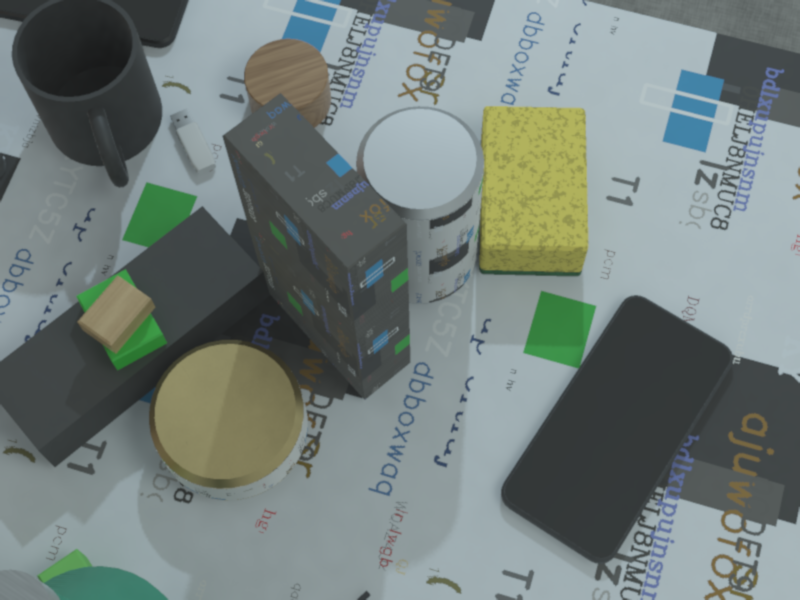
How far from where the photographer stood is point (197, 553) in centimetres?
72.6

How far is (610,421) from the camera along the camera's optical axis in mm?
741

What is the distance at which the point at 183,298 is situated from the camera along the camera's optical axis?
745mm

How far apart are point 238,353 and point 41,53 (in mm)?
227

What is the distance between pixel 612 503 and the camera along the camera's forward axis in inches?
28.50

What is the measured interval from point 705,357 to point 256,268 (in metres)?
0.261

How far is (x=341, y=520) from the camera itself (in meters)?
0.731

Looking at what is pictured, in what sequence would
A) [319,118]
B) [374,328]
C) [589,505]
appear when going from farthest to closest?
[319,118] → [589,505] → [374,328]

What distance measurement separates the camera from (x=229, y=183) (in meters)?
0.811

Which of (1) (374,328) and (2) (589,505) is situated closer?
(1) (374,328)

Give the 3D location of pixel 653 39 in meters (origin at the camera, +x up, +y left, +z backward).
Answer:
(0.167, -0.162, -0.845)

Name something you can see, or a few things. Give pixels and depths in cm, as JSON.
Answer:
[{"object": "mug", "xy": [84, 65], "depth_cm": 83.4}, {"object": "cylinder", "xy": [290, 78], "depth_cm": 80.2}]

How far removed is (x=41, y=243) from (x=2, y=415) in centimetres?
10.9

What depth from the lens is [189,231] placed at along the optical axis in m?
0.760

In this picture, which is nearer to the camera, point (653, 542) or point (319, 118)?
point (653, 542)

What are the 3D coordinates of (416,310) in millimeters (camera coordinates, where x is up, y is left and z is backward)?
(-6, -10, -778)

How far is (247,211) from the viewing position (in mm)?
677

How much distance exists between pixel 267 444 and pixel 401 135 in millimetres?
181
